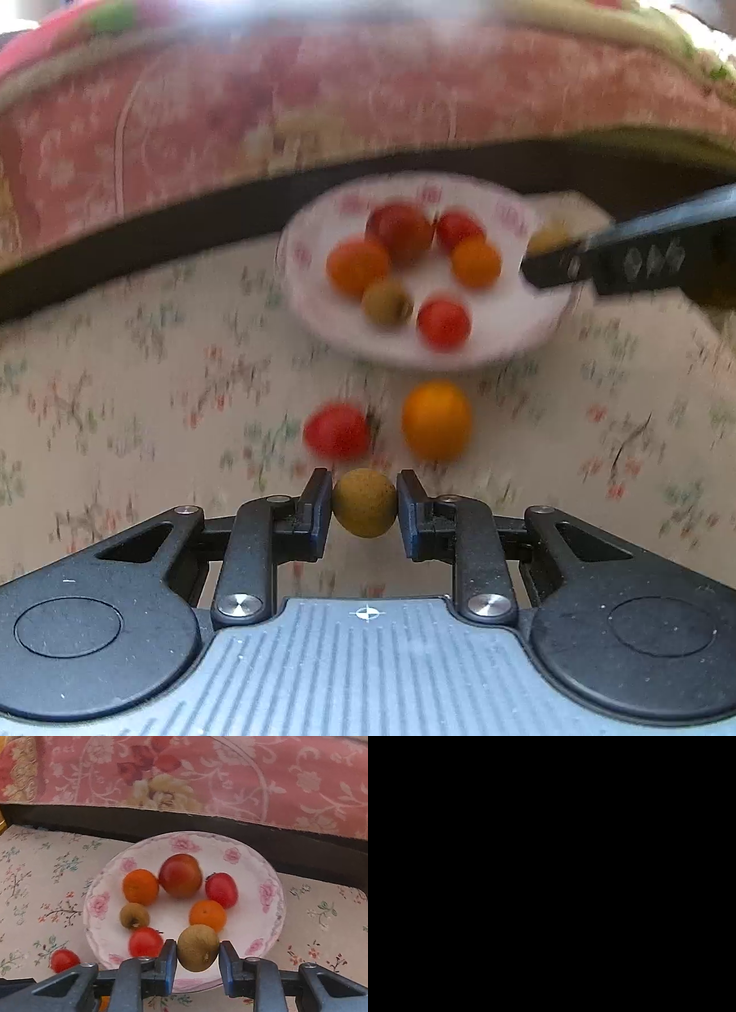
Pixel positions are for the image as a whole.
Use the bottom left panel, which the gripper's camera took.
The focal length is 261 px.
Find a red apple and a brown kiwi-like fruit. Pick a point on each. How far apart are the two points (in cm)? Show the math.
Red apple: pixel (180, 875), depth ≈ 24.0 cm
Brown kiwi-like fruit: pixel (197, 947), depth ≈ 13.4 cm
Gap across the image ≈ 4.5 cm
Depth gap = 24.0 - 13.4 = 10.6 cm
Distance = √(gap across the image² + depth gap²) = √(4.5² + 10.6²) = 11.5 cm
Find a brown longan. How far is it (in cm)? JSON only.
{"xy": [133, 915], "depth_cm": 22.1}
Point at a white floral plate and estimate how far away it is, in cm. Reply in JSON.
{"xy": [268, 867], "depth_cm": 24.5}
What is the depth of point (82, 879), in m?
0.296
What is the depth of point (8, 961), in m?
0.218
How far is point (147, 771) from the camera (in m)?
0.271
